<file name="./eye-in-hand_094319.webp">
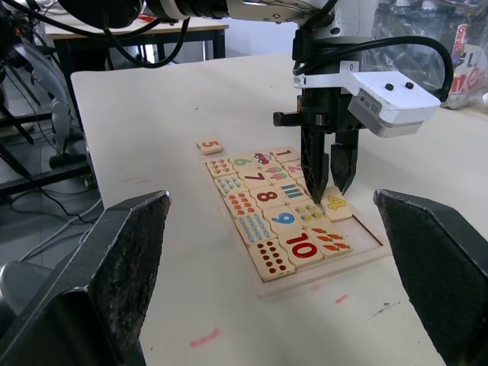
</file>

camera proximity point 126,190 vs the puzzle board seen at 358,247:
puzzle board seen at 358,247
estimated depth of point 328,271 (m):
0.235
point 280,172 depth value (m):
0.344
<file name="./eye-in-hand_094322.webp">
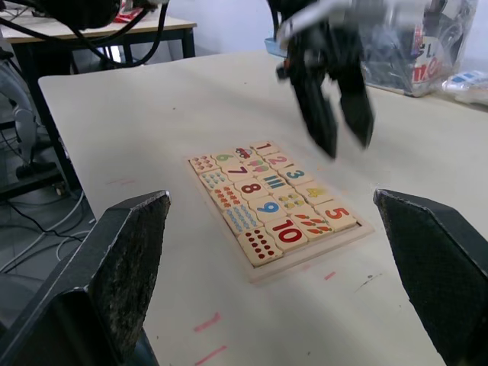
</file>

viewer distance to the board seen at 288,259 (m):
0.246
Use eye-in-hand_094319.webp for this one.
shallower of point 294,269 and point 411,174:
point 294,269
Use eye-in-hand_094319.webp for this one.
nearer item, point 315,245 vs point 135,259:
point 135,259
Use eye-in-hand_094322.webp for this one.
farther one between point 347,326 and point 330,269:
point 330,269
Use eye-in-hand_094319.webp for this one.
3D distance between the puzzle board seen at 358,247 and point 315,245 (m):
0.038
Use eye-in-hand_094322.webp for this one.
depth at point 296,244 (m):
0.256
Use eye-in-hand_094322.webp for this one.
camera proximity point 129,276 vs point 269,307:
point 129,276
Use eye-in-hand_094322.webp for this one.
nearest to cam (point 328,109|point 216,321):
point 216,321
